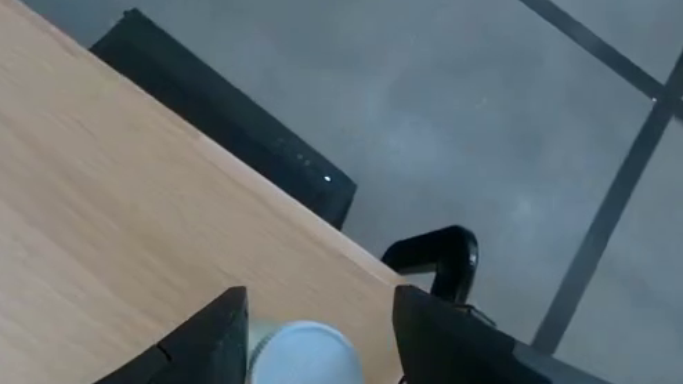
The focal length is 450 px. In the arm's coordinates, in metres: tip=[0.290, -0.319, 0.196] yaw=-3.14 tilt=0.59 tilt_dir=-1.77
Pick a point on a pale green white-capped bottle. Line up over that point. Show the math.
Pale green white-capped bottle: at (306, 379)
Where the gripper would land: (295, 309)
Gap right in the image ≈ -0.007 m (measured parallel to the ground, though from here the point appears right of the landing spot)
Gap up in the image ≈ -0.017 m
Image right, in the arm's axes = (cos(yaw), sin(yaw)) = (cos(-3.14), sin(-3.14)) = (-1.000, -0.002)
Image up, in the arm's axes = (-sin(yaw), cos(yaw)) = (0.002, -1.000)
Move = gap right × image right + gap up × image up = -0.007 × (-1.000, -0.002) + (-0.017) × (0.002, -1.000) = (0.007, 0.017) m
Target = tip + move = (0.290, -0.319) + (0.007, 0.017) = (0.297, -0.302) m
Distance to move = √(0.007² + 0.017²) = 0.018 m
Lined up before the move (within 0.02 m)? 0.018 < 0.02, so yes
